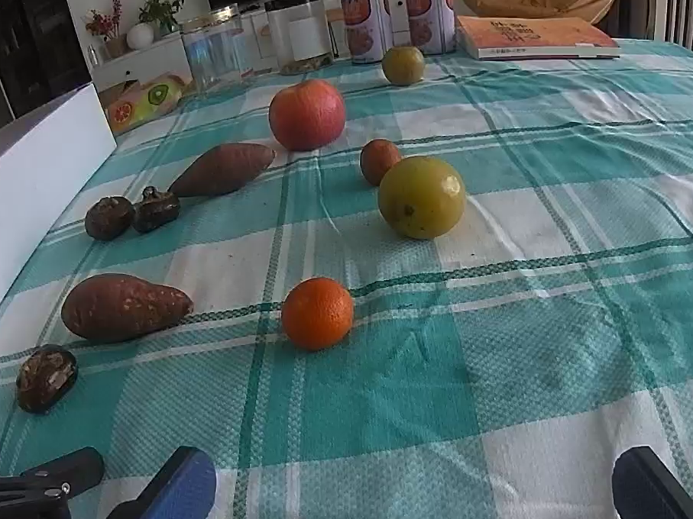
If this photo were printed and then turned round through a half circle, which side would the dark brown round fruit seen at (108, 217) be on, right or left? right
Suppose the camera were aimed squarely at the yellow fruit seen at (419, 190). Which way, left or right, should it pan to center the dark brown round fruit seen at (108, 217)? left
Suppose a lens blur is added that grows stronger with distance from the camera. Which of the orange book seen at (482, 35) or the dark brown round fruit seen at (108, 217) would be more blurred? the orange book
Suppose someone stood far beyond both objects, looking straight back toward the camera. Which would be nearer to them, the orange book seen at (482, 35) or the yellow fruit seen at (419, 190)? the orange book
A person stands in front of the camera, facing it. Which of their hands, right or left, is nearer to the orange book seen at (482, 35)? left
